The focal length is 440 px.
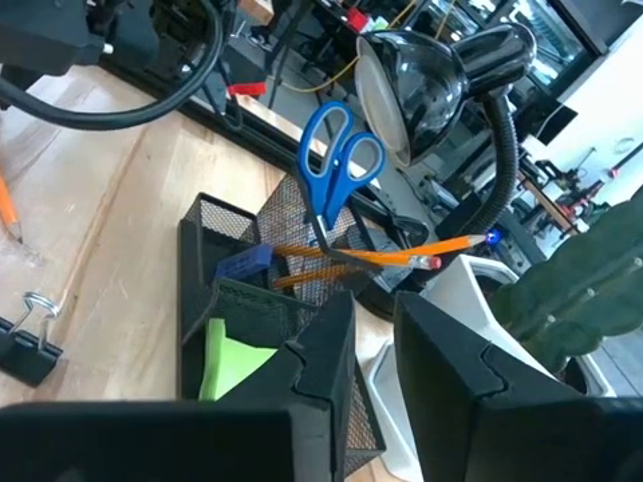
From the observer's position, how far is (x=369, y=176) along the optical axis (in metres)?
0.353

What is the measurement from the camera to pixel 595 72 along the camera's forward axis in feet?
14.253

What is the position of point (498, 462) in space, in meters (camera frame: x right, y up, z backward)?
(0.023, -0.029, -0.055)

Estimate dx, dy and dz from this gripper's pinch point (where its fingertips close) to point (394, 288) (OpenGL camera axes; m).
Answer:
(0.066, -0.034, -0.367)

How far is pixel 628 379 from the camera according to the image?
360.8 centimetres

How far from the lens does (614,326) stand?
260mm

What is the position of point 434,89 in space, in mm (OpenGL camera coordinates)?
(100, 134, -376)

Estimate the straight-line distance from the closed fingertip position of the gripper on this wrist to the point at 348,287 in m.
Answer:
0.201

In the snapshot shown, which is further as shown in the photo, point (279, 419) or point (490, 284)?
point (490, 284)

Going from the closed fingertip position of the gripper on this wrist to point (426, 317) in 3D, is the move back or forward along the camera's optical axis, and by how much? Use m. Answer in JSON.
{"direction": "back", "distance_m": 0.022}

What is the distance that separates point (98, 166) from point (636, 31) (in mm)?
5500

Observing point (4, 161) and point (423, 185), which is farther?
point (423, 185)

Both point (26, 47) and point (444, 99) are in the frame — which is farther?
point (444, 99)

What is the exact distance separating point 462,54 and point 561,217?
3.174 m

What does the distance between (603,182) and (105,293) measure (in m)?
4.087

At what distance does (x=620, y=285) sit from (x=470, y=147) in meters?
4.365

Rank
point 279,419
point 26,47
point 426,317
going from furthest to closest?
point 26,47 → point 426,317 → point 279,419

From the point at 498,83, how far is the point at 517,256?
3240 mm

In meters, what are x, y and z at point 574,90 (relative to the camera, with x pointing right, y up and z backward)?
(2.673, 1.593, -4.428)

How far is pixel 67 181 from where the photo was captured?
32.0cm

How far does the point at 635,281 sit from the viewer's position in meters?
0.248

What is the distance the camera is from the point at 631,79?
420.0cm

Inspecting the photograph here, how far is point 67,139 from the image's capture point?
35.1 cm

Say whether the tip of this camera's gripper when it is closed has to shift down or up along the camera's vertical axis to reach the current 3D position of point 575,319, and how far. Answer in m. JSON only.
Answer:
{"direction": "down", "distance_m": 0.032}

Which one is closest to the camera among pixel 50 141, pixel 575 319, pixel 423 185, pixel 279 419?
pixel 279 419

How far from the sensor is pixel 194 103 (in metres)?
0.500

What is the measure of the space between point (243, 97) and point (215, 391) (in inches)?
19.76
